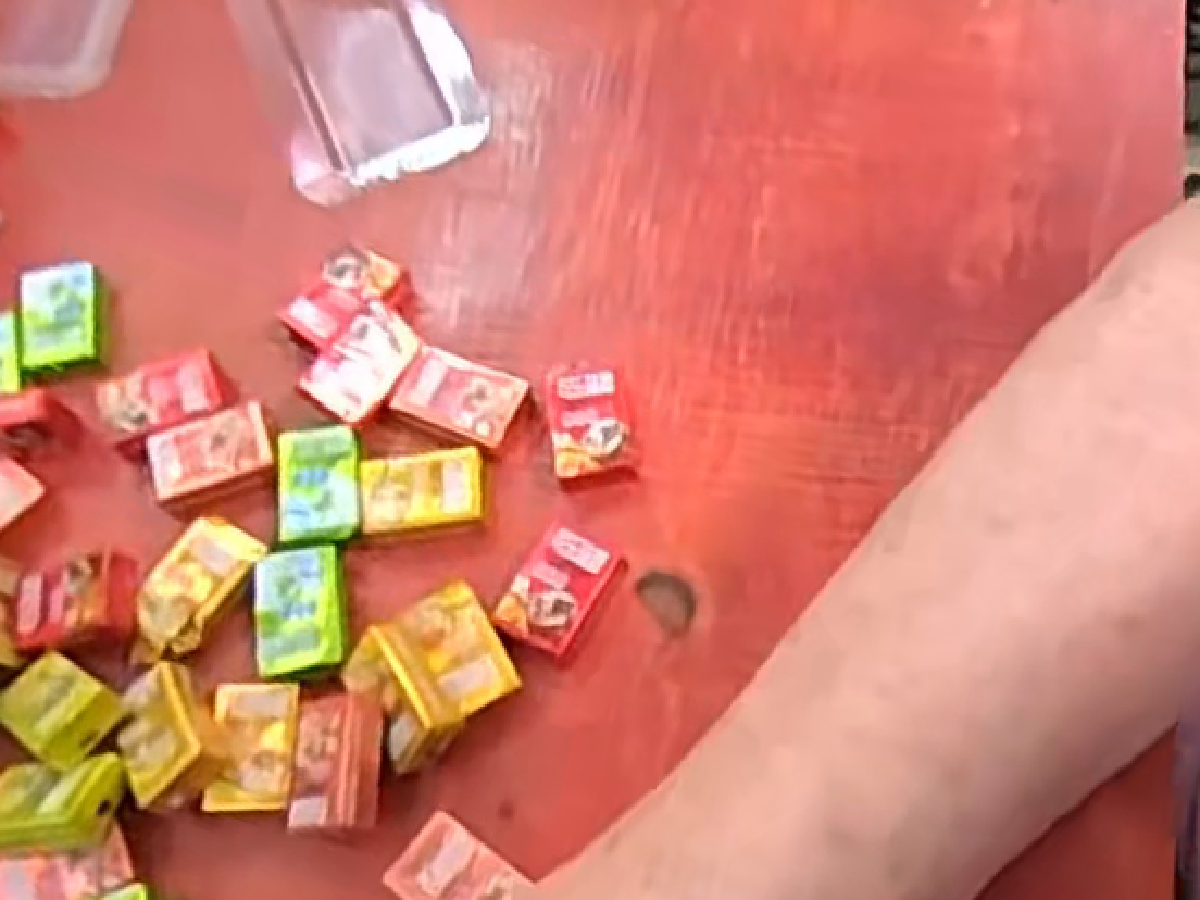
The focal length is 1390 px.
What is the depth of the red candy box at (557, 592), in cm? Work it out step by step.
Edges: (588, 537), (523, 646)
Real span ≈ 2.5 cm
Span in pixels = √((588 − 523)² + (646 − 537)²) = 127 px
Depth = focal length × real span ÷ span in pixels = 1390 × 2.5 ÷ 127 = 27.4 cm
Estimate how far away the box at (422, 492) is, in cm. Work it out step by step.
Edges: (360, 499), (484, 484)
Real span ≈ 2.6 cm
Span in pixels = √((484 − 360)² + (499 − 484)²) = 125 px
Depth = focal length × real span ÷ span in pixels = 1390 × 2.6 ÷ 125 = 28.9 cm
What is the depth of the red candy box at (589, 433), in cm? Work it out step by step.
Edges: (579, 368), (597, 479)
Real span ≈ 2.4 cm
Span in pixels = √((597 − 579)² + (479 − 368)²) = 112 px
Depth = focal length × real span ÷ span in pixels = 1390 × 2.4 ÷ 112 = 29.8 cm
